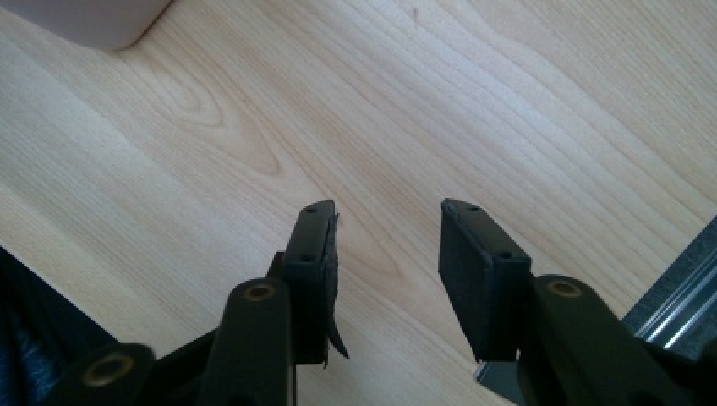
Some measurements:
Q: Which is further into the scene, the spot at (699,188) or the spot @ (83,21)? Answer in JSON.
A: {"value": "spot at (699,188)"}
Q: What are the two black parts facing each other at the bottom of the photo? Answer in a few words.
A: Gripper fingers
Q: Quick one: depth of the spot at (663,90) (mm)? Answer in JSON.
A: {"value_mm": 183}
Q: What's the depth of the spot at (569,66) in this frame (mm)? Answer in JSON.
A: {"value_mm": 182}
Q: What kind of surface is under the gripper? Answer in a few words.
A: Light surface with wood grain
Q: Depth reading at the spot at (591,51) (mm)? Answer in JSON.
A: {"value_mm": 182}
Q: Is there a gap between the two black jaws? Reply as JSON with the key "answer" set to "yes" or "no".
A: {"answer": "yes"}
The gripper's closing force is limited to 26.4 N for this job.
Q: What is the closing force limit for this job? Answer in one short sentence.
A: The closing force limit is 26.4 N.
